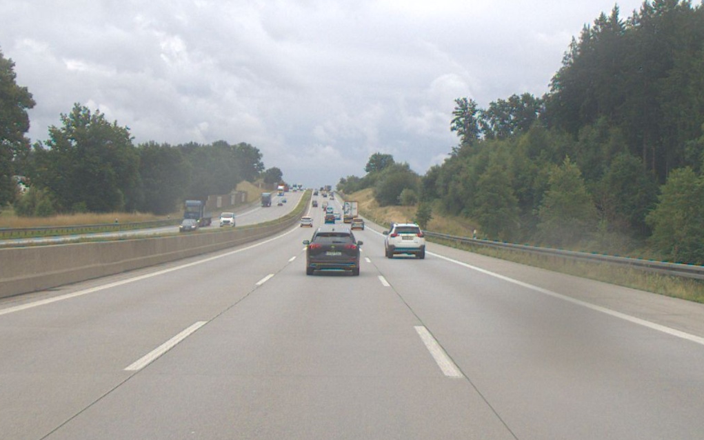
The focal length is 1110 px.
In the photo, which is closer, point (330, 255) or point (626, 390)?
point (626, 390)

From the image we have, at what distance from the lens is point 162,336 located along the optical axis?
1570 cm

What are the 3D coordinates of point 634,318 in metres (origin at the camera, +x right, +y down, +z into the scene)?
(5.03, 1.68, 19.80)

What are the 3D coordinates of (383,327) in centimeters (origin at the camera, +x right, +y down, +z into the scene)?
(50, 161, 1741)

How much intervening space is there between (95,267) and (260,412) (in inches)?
928

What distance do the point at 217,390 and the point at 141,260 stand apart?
97.9ft

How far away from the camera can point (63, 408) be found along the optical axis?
9.39 metres

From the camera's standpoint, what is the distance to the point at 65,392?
10315mm

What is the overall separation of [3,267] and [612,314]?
12.7 meters

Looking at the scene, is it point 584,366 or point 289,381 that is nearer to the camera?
point 289,381

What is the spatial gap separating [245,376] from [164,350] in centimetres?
268

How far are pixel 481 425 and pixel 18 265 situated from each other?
18.1 meters

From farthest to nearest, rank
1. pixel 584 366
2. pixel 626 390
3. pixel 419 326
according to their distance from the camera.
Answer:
pixel 419 326 > pixel 584 366 > pixel 626 390

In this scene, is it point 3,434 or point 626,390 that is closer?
point 3,434

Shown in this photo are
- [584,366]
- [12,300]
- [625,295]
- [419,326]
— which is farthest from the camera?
[625,295]

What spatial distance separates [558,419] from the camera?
30.3 ft

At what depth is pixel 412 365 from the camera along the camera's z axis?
41.4ft

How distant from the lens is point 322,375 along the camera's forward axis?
11.7m

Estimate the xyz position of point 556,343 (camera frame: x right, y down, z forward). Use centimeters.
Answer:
(282, 162, 1535)

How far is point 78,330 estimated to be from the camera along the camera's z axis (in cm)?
1644

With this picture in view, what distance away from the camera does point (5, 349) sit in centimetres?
1383

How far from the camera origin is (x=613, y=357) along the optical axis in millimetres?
13833

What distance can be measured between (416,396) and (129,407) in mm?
2690
